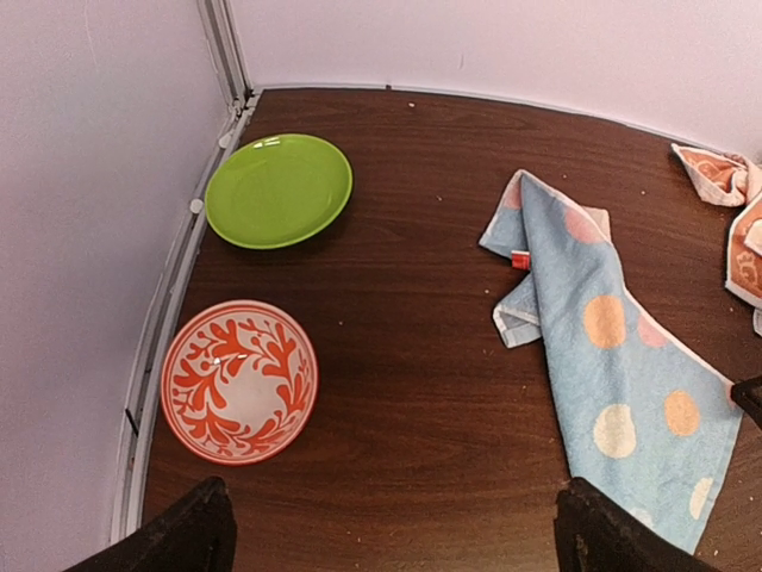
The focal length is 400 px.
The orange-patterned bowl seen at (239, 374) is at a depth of 29 centimetres.
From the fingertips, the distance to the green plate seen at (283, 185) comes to 36 centimetres.
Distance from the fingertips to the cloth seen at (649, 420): 31 centimetres.
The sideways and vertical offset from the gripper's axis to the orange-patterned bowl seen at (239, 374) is 12 centimetres left and 9 centimetres down.
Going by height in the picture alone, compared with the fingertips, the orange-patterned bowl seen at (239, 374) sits higher.
